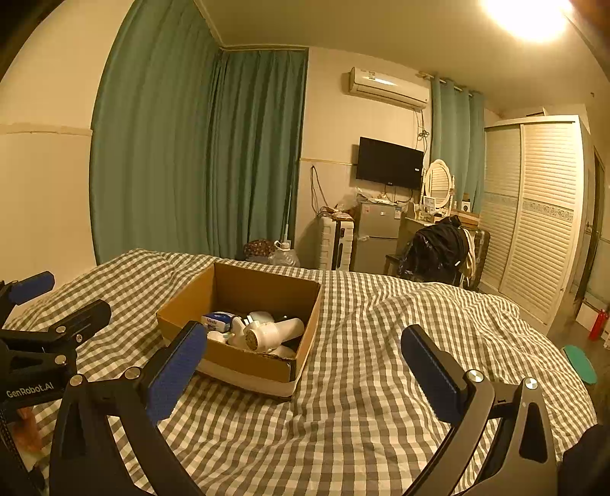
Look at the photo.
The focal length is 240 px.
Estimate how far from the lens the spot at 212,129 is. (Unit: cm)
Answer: 196.5cm
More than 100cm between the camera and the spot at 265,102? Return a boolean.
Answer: True
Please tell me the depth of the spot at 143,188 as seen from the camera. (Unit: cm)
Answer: 107.2cm
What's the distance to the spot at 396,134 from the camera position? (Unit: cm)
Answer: 210.7cm
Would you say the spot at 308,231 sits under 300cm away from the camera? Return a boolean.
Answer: True
